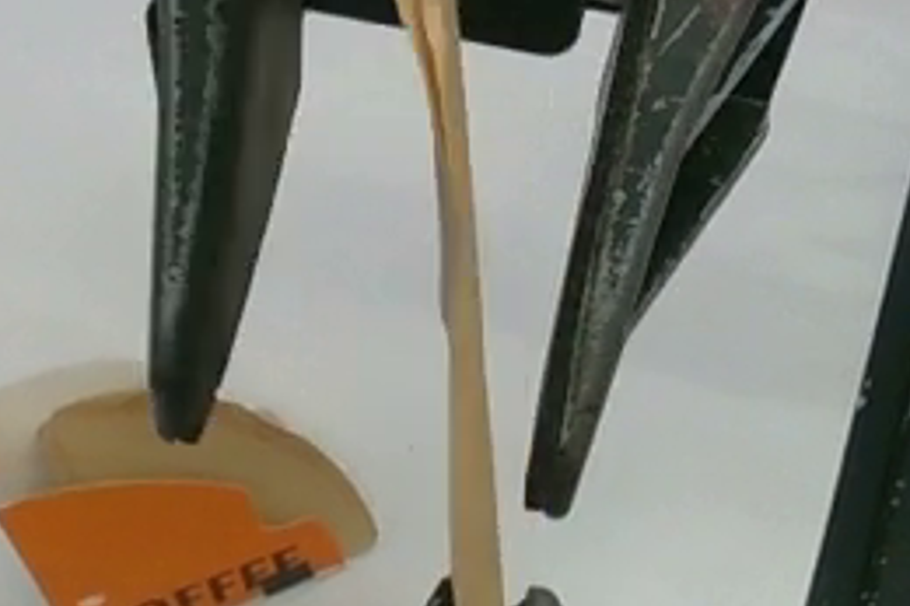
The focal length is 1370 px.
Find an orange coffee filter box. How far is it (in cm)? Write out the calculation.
Location: (145, 534)
Edge pixels: (12, 542), (284, 430)
Size in pixels = √((284 - 12)² + (542 - 430)²) = 294 px
Physical size ≈ 12.8 cm
Distance = focal length · physical size / size in pixels = 1370 · 12.8 / 294 = 59.6 cm
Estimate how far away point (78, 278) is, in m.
0.727
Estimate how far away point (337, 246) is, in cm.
73.2
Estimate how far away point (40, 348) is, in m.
0.706
